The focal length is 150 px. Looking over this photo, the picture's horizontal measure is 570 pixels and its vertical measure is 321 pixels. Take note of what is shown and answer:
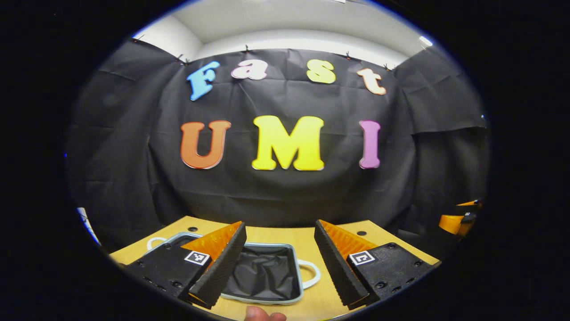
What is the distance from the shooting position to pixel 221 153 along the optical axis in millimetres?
640

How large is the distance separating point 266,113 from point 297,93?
21.0cm

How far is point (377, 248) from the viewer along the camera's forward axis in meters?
0.062

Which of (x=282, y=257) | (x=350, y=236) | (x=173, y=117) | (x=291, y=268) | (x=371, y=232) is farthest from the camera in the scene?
(x=173, y=117)

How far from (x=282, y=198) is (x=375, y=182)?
20.24 inches

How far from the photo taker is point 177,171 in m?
0.618

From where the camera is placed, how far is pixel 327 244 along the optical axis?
94 millimetres

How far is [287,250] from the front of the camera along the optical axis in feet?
1.230

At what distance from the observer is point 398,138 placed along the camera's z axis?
64.8 cm

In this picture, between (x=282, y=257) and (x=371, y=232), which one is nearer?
(x=282, y=257)

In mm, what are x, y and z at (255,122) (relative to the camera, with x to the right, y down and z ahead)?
(-133, -213, 637)

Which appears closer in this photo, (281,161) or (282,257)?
(282,257)

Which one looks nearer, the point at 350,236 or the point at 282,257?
the point at 350,236

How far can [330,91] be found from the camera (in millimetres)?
661

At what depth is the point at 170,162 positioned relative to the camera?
0.613 m

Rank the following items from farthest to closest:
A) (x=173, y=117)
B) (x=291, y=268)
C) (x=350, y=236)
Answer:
(x=173, y=117), (x=291, y=268), (x=350, y=236)

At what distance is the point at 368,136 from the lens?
650 millimetres

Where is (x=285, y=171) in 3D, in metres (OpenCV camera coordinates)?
(0.008, 0.049, 0.639)

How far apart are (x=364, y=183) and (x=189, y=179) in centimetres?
93.4

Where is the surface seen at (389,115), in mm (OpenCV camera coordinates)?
(655, -329, 651)

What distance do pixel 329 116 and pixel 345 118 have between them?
0.089 metres

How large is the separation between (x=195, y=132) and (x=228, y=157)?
0.857 ft

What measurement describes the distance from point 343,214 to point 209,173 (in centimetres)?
72.7
